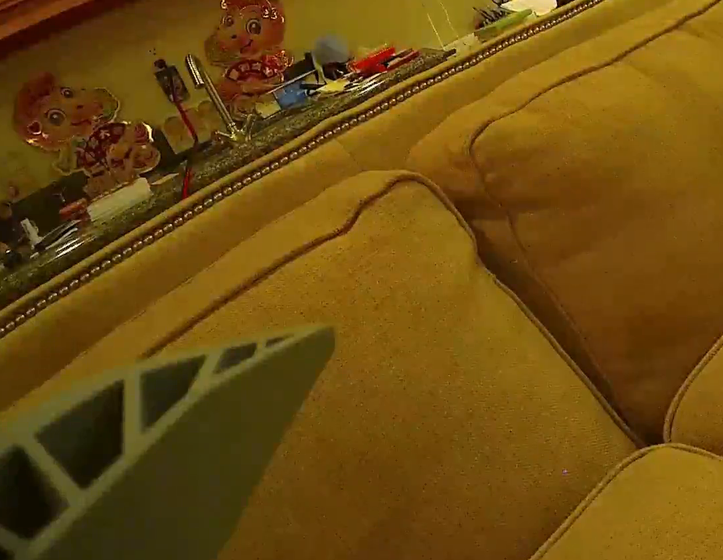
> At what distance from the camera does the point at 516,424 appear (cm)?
48.6 centimeters.
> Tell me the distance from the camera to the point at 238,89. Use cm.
203.2 centimeters.
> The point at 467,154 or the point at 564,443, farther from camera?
The point at 467,154.
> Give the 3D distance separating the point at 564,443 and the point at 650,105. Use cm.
33.7 centimeters.
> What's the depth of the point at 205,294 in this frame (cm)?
51.9 centimeters.
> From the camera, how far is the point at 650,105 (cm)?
58.6 centimeters.
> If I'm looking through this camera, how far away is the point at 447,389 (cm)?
48.2 centimeters.
